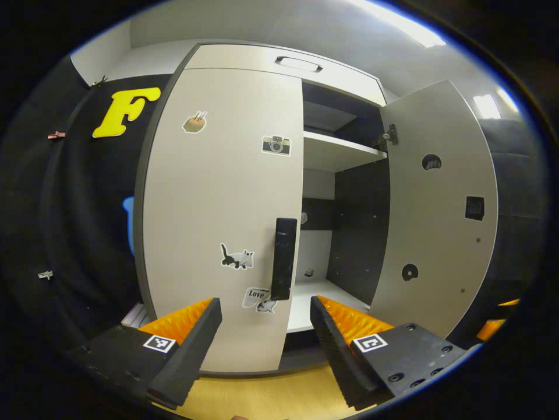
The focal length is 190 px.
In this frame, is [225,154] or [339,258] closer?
[225,154]

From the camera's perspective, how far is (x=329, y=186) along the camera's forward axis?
2.184 ft

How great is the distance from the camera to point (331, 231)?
679mm

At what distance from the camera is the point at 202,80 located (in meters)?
0.26

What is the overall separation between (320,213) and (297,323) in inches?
16.88

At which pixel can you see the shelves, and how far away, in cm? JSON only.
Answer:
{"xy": [342, 153], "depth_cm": 43.1}

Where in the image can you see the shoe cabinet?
[289, 64]

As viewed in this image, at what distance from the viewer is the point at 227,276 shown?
0.901ft

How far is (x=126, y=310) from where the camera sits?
1.671 feet

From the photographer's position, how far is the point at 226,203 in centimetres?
27.3

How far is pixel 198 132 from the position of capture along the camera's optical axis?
25.9 cm

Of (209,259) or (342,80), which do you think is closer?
(209,259)

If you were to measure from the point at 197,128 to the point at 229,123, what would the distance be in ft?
0.18

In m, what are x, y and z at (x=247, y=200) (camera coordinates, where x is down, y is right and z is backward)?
(-0.017, -0.049, -0.281)

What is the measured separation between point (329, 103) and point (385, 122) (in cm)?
15.5

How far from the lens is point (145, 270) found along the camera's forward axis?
23.5cm

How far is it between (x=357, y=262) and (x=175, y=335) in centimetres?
54.3

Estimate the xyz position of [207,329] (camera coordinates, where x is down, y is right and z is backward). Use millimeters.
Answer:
(95, -49, -98)

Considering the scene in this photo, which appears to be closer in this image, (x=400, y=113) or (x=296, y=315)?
(x=400, y=113)
